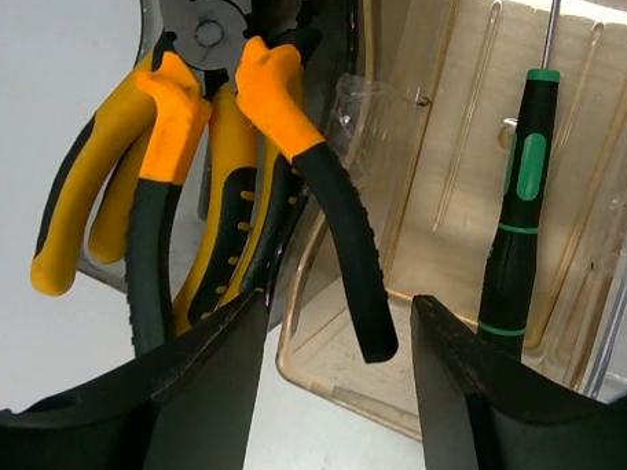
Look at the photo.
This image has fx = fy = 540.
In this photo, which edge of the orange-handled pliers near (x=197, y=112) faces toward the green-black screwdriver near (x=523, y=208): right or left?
right
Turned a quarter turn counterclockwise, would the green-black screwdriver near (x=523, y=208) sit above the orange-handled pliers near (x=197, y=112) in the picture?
yes
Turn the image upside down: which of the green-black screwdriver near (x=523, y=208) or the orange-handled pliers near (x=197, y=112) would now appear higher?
the green-black screwdriver
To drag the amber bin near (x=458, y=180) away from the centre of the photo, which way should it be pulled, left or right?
right
